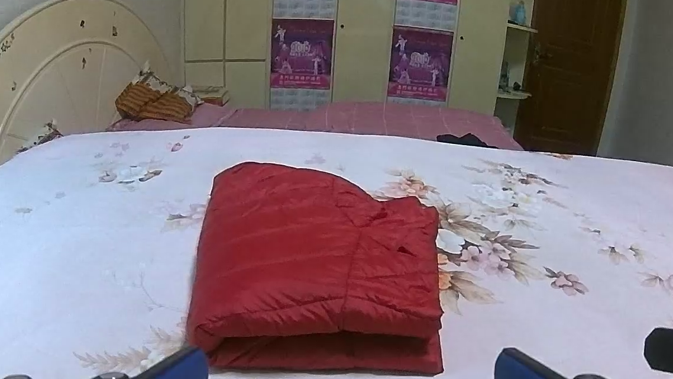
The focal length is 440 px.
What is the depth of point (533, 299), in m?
0.481
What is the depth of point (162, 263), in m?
0.483
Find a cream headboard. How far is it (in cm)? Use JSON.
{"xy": [60, 64], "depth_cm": 127.8}
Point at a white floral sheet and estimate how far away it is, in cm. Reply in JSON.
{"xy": [56, 270], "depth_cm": 44.6}
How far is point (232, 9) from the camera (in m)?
2.451
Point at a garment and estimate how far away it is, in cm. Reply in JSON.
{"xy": [312, 273], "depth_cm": 36.4}
